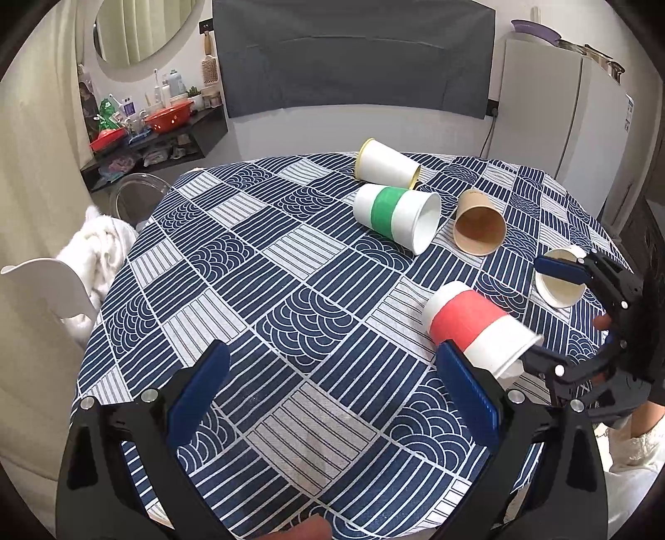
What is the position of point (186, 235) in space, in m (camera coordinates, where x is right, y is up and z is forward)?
(-0.211, 0.052, 0.330)

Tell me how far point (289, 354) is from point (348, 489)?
0.410 ft

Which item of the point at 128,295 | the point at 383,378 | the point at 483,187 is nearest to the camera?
the point at 383,378

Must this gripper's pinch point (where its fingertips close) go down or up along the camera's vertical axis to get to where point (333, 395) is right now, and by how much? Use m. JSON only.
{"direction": "down", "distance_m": 0.064}

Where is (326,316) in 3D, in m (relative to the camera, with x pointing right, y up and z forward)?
(-0.005, -0.043, 0.238)

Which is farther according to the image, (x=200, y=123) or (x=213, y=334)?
(x=200, y=123)

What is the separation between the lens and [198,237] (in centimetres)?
32.4

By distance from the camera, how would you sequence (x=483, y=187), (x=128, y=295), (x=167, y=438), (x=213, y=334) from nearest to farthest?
(x=167, y=438) → (x=213, y=334) → (x=128, y=295) → (x=483, y=187)

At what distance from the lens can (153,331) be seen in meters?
0.222

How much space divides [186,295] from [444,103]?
1174 mm

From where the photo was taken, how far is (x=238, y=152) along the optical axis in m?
1.005

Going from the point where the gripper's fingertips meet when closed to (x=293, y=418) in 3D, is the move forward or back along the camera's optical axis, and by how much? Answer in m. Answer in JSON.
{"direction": "forward", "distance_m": 0.043}

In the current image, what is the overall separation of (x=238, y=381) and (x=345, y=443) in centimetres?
10.2

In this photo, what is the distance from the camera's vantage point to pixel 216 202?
385mm

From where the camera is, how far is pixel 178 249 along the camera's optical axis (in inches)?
12.17

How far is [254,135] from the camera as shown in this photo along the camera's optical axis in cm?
95.5

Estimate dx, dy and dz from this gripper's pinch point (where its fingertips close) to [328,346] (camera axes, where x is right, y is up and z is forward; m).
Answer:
(-0.003, -0.031, 0.087)

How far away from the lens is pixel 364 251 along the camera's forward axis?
0.978 ft

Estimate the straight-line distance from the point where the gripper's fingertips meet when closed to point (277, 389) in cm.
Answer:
9.7

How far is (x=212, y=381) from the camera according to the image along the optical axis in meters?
0.090

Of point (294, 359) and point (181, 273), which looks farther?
point (181, 273)

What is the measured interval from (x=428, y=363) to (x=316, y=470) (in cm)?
12.8

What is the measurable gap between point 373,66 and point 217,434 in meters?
1.133

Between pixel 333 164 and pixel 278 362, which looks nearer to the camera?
pixel 278 362

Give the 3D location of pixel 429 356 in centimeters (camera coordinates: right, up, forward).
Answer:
(8.7, -7.5, 20.6)

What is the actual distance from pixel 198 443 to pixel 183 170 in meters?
1.244

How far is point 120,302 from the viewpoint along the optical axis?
0.247 m
